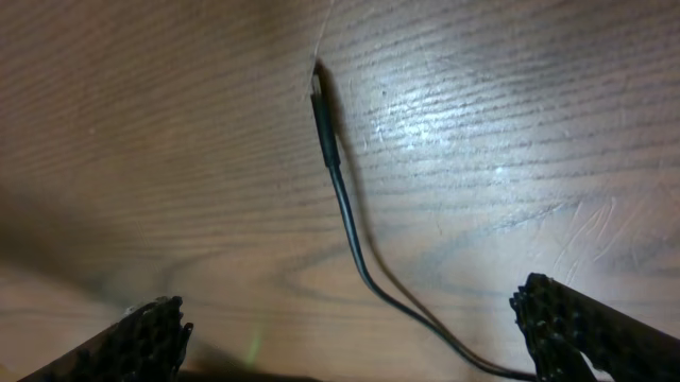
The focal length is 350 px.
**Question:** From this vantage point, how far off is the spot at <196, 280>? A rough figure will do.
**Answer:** Approximately 10 in.

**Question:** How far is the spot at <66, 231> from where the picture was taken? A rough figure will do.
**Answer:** Approximately 10 in.

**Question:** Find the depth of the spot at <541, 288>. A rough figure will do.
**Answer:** Approximately 3 in.

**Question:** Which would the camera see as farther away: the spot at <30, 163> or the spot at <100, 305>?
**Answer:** The spot at <100, 305>.

